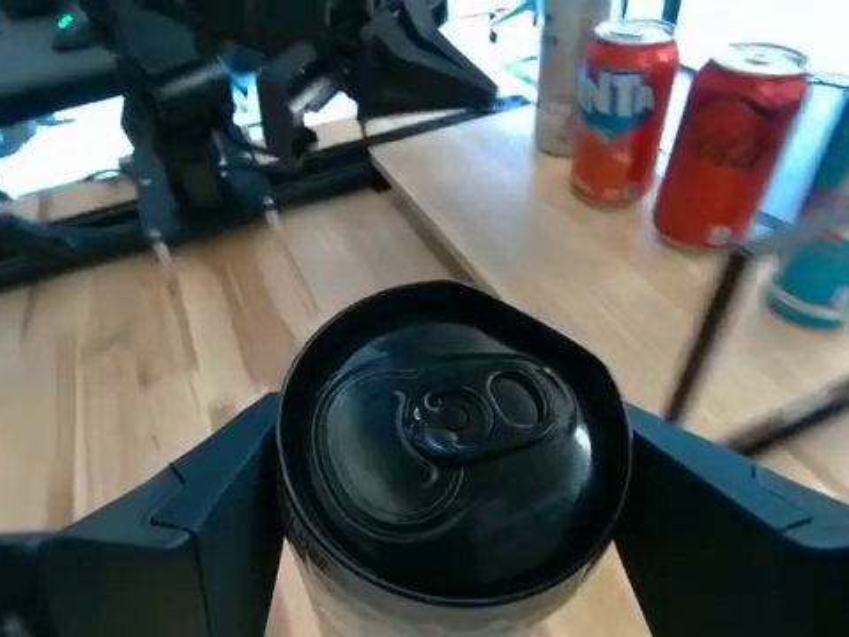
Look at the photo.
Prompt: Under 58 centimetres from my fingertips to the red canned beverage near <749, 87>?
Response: yes

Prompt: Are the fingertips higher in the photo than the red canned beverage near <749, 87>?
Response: no

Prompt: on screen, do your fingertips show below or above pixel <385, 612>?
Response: above

